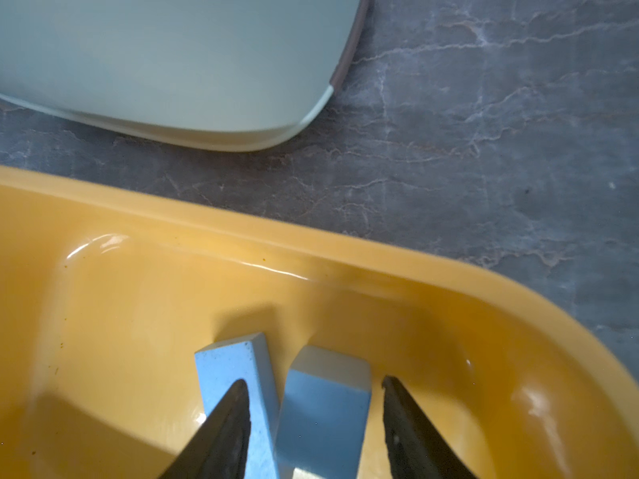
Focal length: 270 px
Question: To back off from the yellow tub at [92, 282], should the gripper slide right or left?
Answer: Right.

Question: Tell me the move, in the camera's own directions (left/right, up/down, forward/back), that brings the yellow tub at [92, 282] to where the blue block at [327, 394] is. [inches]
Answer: Right 5.0 inches / down 1.1 inches / back 2.2 inches.

